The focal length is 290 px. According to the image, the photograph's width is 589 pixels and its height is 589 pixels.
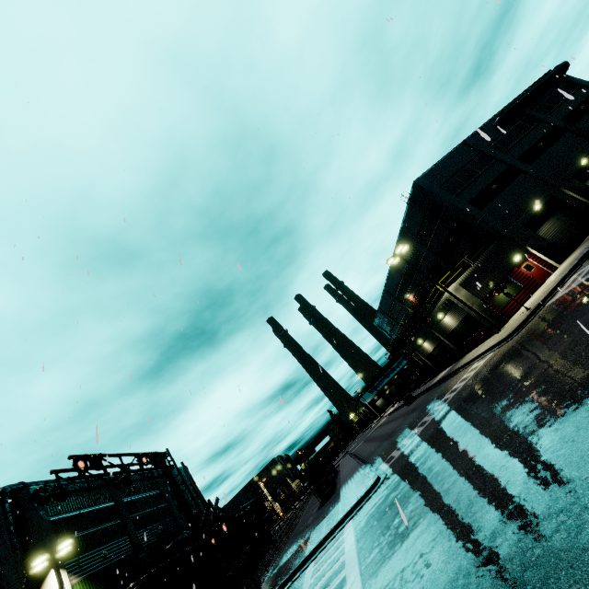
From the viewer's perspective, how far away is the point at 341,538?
12789mm

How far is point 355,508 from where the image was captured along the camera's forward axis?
14.7 meters

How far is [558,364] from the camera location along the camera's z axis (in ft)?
28.3

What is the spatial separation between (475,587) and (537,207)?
108 feet

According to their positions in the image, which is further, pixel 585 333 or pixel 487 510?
pixel 585 333

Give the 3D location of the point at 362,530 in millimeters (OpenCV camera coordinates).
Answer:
(2602, 9080, 11328)

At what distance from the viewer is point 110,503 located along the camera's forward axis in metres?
26.9

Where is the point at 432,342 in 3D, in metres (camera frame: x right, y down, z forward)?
(15.78, 5.54, 33.78)

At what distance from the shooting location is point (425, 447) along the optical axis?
13.6 meters

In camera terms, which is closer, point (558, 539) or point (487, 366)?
point (558, 539)

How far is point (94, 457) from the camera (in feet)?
39.0

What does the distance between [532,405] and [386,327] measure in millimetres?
56887

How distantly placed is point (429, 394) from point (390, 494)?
21.2 meters

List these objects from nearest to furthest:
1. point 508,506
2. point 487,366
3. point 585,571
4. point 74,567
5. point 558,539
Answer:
point 585,571 < point 558,539 < point 508,506 < point 487,366 < point 74,567

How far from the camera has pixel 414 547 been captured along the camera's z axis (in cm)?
687

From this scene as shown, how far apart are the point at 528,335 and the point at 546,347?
469 cm

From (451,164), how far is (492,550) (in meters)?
35.0

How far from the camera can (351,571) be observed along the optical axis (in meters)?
8.84

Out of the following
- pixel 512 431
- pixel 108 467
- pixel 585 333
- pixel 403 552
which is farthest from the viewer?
pixel 108 467

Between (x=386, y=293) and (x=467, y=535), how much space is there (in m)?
48.5

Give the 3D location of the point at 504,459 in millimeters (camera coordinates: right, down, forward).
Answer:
(4789, 3762, 6707)

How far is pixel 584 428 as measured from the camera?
17.3 feet

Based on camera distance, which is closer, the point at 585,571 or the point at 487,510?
the point at 585,571
